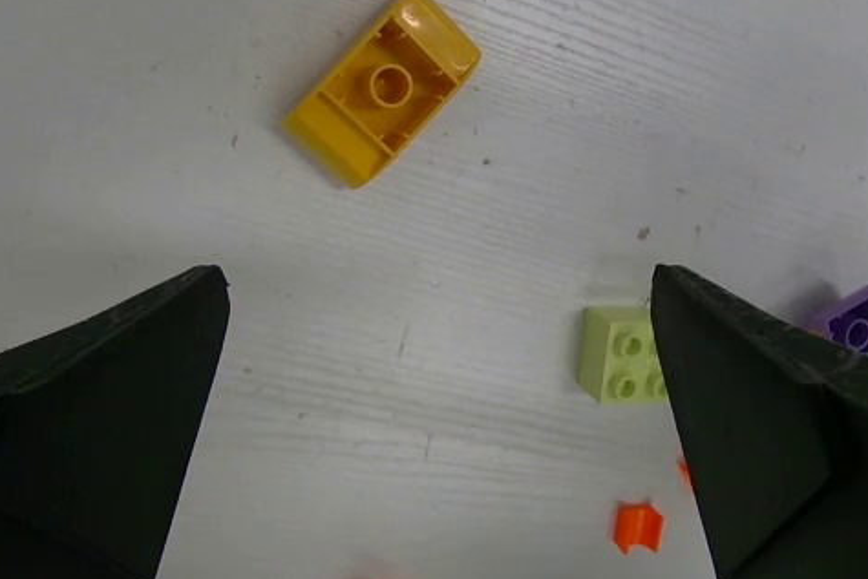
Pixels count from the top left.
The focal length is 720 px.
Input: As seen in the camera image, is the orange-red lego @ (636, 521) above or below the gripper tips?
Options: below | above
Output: below
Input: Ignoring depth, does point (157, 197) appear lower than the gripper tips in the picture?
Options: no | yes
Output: no
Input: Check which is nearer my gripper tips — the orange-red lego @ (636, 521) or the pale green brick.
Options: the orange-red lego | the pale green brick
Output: the pale green brick
